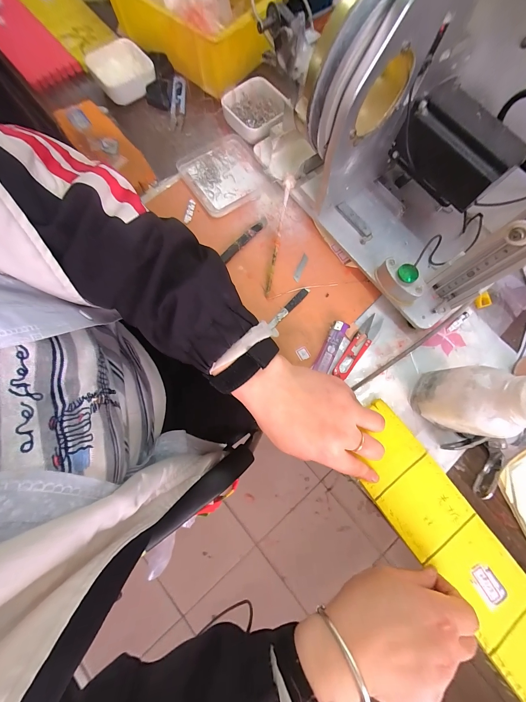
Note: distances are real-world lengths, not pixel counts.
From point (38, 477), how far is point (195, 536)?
3.000 ft

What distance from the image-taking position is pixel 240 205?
367 millimetres

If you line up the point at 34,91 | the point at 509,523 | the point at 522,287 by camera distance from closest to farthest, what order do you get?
1. the point at 509,523
2. the point at 522,287
3. the point at 34,91

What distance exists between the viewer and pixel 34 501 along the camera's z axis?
16.1 centimetres

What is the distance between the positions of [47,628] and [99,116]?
569mm

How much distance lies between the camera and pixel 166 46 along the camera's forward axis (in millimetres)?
384

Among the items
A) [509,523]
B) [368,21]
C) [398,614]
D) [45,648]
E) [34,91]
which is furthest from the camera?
[34,91]

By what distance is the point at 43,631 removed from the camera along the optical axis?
0.438 ft

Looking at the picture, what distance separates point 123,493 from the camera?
21.1cm

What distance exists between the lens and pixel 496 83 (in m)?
0.27

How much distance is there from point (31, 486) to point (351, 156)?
15.38 inches

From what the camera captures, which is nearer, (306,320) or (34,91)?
(306,320)

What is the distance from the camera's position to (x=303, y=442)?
23.8 centimetres

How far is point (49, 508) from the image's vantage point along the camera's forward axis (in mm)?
167

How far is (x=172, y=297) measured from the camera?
0.21m

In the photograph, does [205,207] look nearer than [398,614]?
No

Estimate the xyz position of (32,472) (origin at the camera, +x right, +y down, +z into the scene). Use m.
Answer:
(-0.150, 0.079, 0.166)

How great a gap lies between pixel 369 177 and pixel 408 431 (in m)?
0.32

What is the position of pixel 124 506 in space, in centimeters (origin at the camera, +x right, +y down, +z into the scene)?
(-11.4, 12.8, 21.1)

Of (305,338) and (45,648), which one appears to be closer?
(45,648)

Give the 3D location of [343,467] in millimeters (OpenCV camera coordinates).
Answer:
(78, 113, 248)

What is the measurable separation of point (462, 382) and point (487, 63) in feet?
1.04

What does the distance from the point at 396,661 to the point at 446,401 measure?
21.3cm
